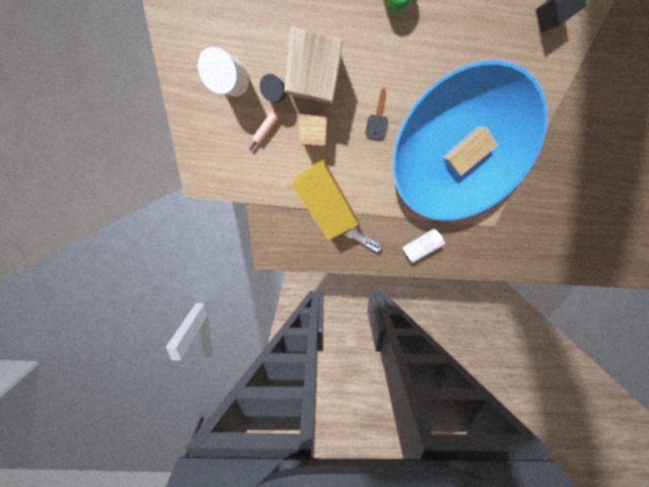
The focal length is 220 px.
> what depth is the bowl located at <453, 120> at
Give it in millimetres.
approximately 249 millimetres
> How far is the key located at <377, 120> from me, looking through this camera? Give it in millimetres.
approximately 250 millimetres
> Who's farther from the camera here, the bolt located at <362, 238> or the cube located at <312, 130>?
the bolt
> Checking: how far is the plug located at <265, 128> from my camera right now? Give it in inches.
approximately 9.8 inches
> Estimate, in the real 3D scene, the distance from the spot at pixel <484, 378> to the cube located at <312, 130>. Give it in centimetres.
approximately 64.3 centimetres
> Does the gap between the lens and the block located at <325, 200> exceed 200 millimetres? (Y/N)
Y
